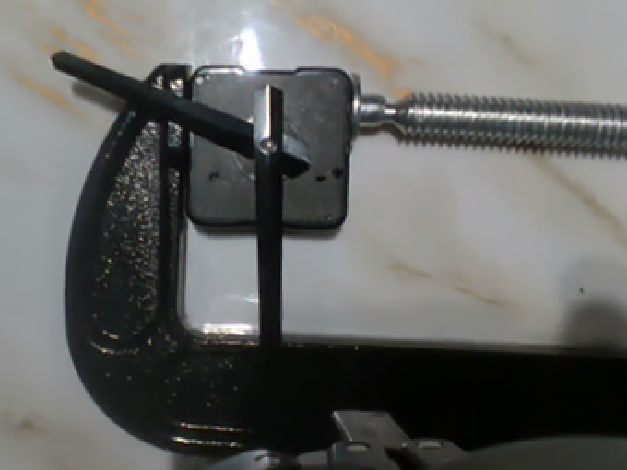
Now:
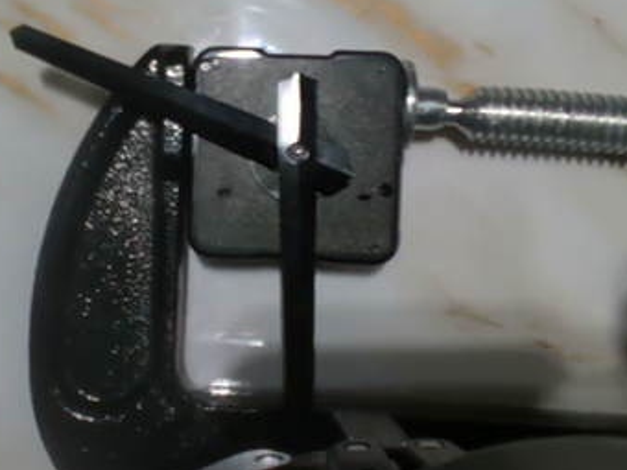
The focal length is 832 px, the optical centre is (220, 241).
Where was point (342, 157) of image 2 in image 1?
[303, 149]
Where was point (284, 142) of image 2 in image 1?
[259, 138]
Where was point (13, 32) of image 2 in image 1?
[54, 56]
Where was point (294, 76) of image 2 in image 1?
[266, 88]
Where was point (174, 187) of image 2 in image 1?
[175, 172]
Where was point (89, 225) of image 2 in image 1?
[110, 203]
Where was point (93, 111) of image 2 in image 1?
[113, 115]
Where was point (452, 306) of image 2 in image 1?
[394, 264]
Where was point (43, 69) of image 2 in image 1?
[74, 83]
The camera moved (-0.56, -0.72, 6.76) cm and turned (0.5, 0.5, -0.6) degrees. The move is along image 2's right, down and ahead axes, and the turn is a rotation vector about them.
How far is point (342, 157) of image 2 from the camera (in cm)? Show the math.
Match in image 1: (303, 149)
Lens distortion: small
Without the rotation = (303, 149) rotated by (-0.5, -0.5, 0.6) degrees = (297, 157)
Shift in x = 297 - 342 = -45 px
Pixels from centre = 297 - 220 = 77 px
Depth = (focal length * move right - pixels from centre * move ahead) / shift = (832 * (-0.56) - 77 * 6.76) / (-45) = (-465.92 - 520.52) / (-45) = -986.44 / (-45) = 21.9 cm
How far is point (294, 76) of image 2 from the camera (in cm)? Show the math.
Match in image 1: (266, 88)
Lens distortion: small
Without the rotation = (266, 88) rotated by (-0.5, -0.5, 0.6) degrees = (260, 96)
Shift in x = 260 - 294 = -34 px
Pixels from centre = 260 - 220 = 40 px
Depth = (focal length * move right - pixels from centre * move ahead) / shift = (832 * (-0.56) - 40 * 6.76) / (-34) = (-465.92 - 270.4) / (-34) = -736.32 / (-34) = 21.7 cm
